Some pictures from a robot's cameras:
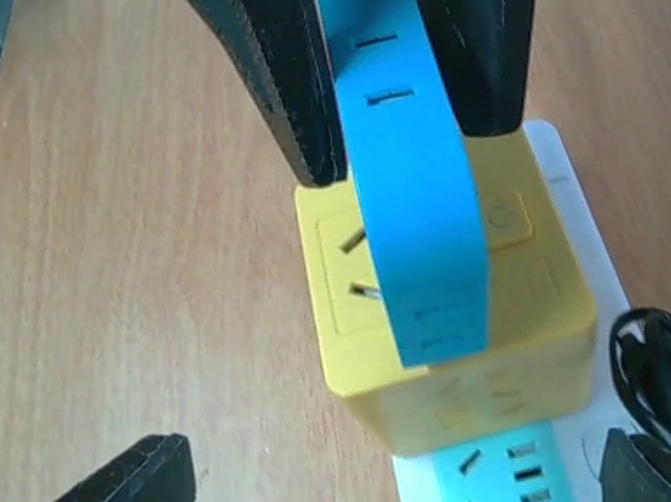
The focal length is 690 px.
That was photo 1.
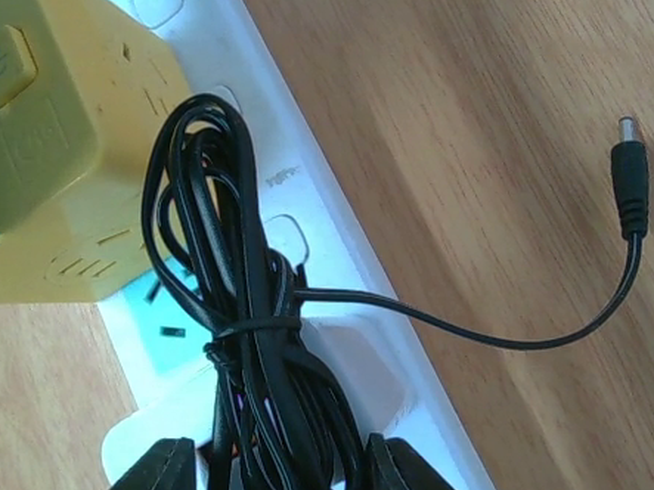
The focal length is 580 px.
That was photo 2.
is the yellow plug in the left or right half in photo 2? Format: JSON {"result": "left"}
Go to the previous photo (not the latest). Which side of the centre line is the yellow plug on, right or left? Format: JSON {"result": "right"}
